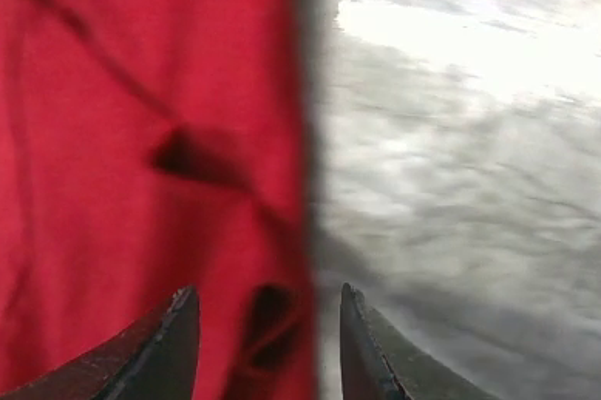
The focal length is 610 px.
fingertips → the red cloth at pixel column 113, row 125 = 3.8 in
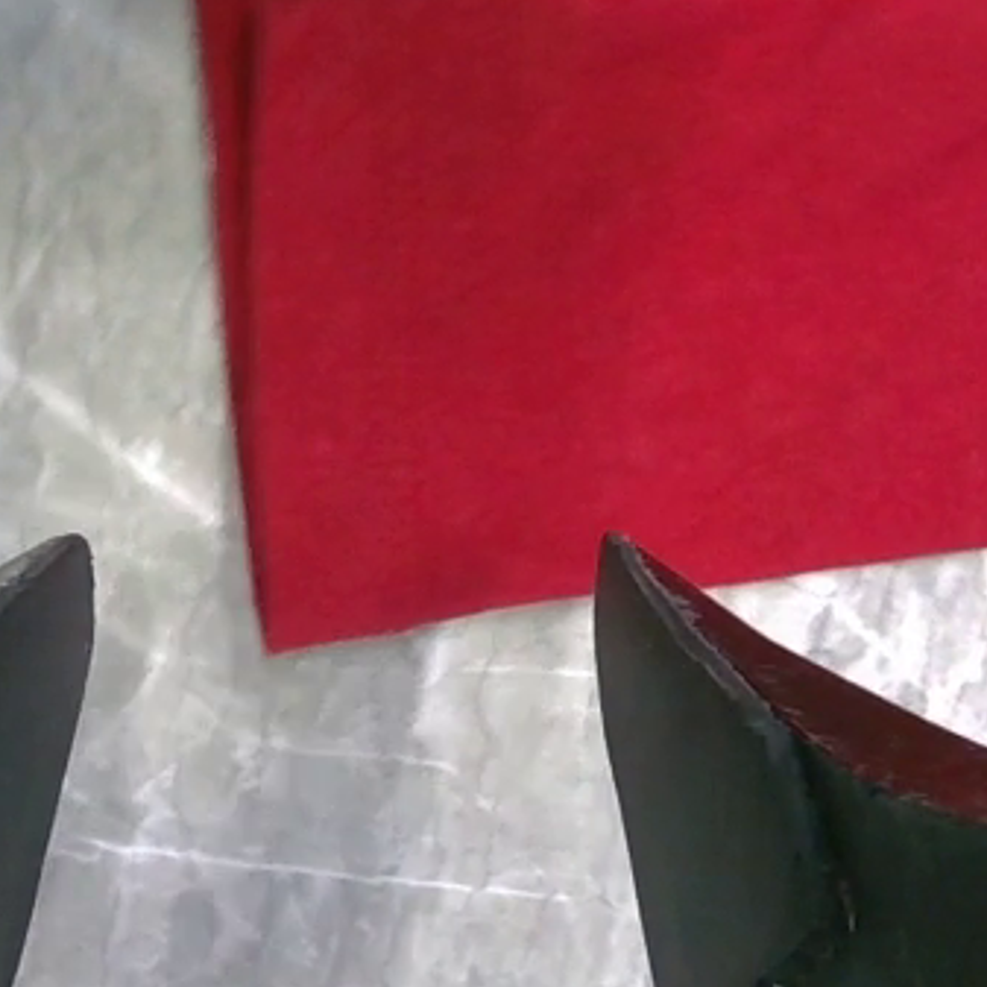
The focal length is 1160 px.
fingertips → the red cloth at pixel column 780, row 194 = 4.0 in
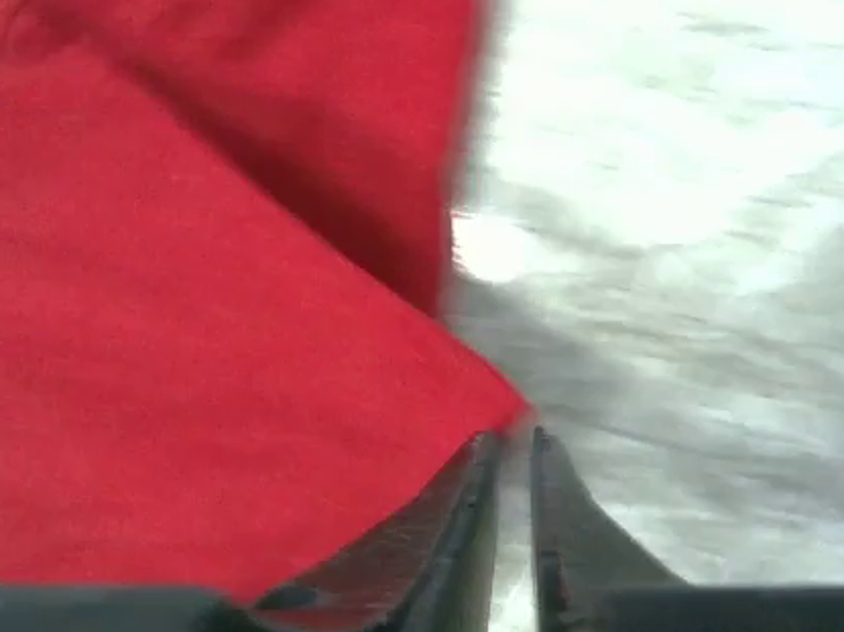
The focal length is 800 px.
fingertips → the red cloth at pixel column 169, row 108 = 5.6 in
